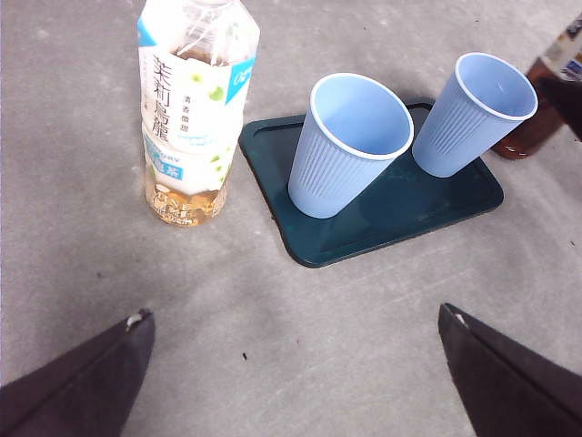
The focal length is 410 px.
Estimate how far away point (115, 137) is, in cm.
36.7
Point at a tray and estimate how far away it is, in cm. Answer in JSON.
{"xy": [406, 204], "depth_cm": 42.2}
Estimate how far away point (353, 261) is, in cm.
37.4
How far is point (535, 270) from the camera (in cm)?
43.2
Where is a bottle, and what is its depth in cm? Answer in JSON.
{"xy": [198, 45], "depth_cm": 21.0}
